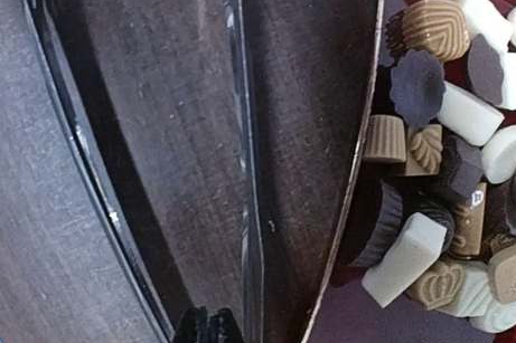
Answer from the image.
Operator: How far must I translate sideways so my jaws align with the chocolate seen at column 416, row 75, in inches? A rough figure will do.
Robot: 3 in to the right, roughly.
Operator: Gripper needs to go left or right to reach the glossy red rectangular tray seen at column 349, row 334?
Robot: Right, no doubt.
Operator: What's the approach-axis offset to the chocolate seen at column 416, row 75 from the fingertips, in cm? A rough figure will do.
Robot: 7 cm or so.
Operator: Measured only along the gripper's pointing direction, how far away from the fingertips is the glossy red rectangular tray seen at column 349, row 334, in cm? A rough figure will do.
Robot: 3 cm forward.
